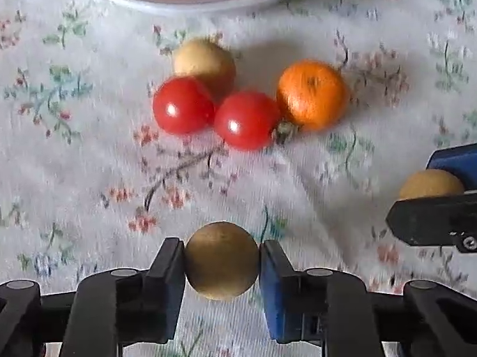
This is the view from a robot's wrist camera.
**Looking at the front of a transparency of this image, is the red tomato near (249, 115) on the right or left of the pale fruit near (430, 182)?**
Left.

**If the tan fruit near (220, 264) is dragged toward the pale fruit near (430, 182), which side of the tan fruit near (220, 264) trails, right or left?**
Left.

